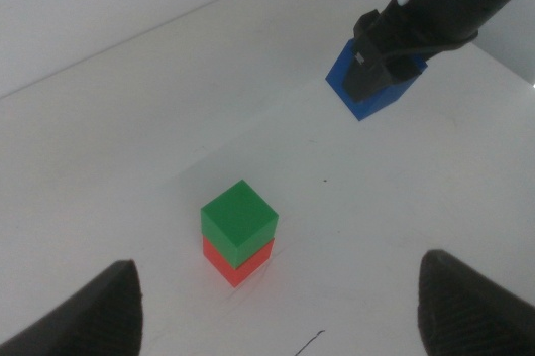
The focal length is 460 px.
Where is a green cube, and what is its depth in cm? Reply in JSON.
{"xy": [238, 216], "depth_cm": 40.0}
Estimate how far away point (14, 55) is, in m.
0.54
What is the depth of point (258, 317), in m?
0.46
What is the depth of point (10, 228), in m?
0.50
